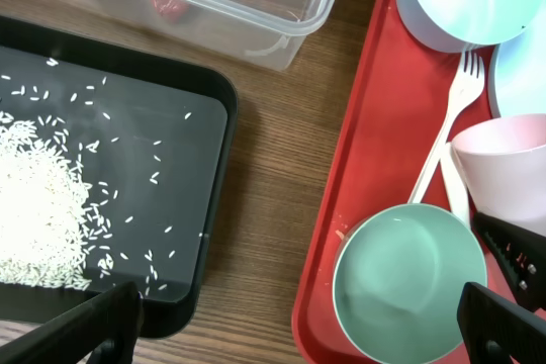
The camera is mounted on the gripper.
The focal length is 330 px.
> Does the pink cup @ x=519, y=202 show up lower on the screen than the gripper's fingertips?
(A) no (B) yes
(A) no
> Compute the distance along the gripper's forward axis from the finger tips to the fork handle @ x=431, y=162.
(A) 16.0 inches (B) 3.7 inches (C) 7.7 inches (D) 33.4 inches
(C) 7.7 inches
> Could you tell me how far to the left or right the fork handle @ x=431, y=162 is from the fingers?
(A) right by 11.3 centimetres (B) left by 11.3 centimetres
(A) right by 11.3 centimetres
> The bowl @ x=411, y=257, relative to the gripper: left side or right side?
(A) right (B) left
(A) right
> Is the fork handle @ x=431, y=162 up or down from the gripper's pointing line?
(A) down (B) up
(A) down
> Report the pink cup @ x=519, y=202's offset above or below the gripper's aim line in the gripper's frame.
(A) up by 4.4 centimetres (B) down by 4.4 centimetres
(B) down by 4.4 centimetres
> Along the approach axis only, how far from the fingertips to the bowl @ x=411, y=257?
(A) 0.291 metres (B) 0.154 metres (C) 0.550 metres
(B) 0.154 metres
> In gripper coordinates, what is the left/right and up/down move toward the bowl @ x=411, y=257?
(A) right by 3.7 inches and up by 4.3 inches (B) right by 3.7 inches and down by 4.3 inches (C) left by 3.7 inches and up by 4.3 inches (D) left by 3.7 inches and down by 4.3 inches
(B) right by 3.7 inches and down by 4.3 inches
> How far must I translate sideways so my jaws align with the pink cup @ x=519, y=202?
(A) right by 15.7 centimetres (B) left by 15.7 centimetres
(A) right by 15.7 centimetres
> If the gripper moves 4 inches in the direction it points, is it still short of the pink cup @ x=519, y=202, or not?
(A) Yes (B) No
(A) Yes
